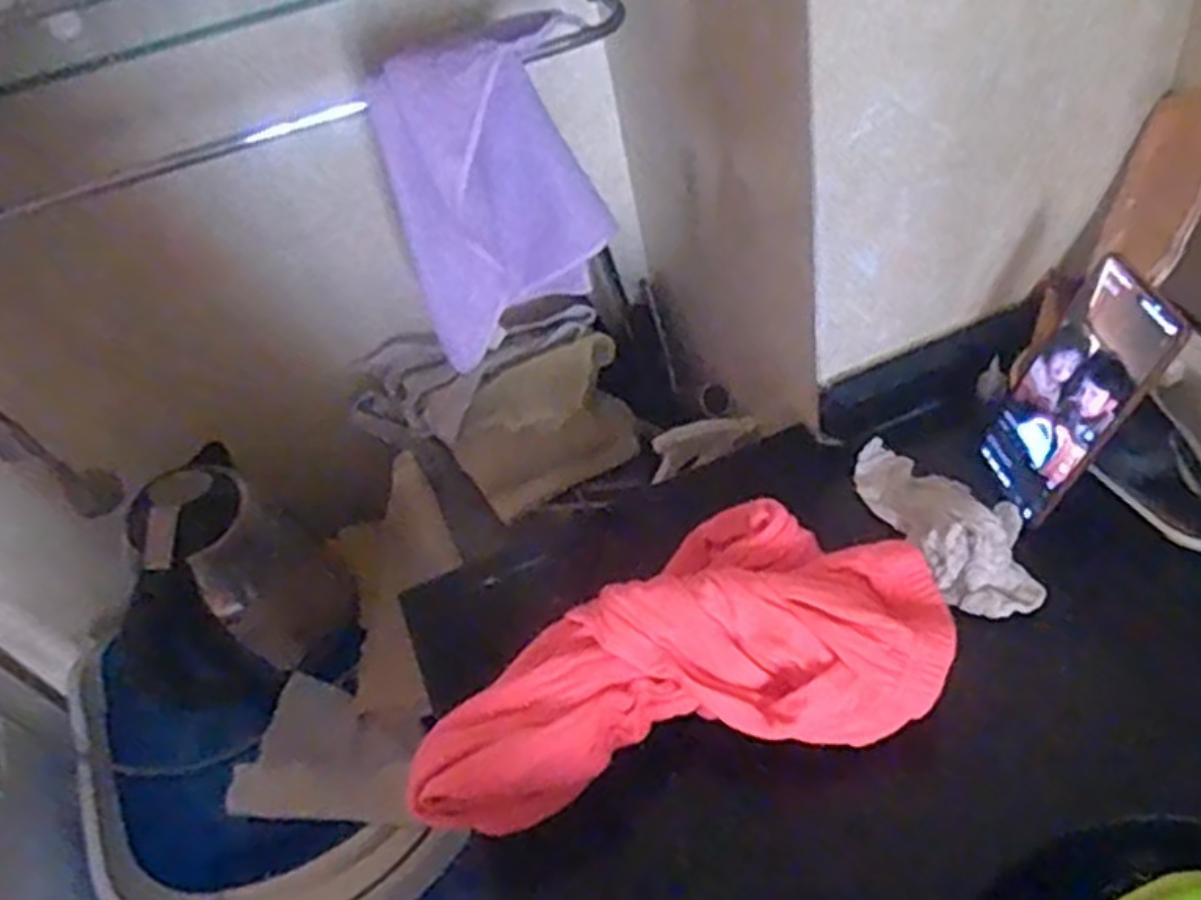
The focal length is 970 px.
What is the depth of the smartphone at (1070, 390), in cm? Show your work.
Opposite edges: (1154, 290), (996, 496)
Actual size across the view: about 15.7 cm
Size in the image = sqrt((1154 - 996)^2 + (496 - 290)^2) = 260 px
Distance = focal length * actual size / size in the image = 970 * 15.7 / 260 = 58.6 cm
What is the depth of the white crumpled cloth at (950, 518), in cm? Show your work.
Opposite edges: (878, 437), (1024, 614)
Actual size across the view: about 14.4 cm
Size in the image = sqrt((1024 - 878)^2 + (614 - 437)^2) = 229 px
Distance = focal length * actual size / size in the image = 970 * 14.4 / 229 = 61.0 cm
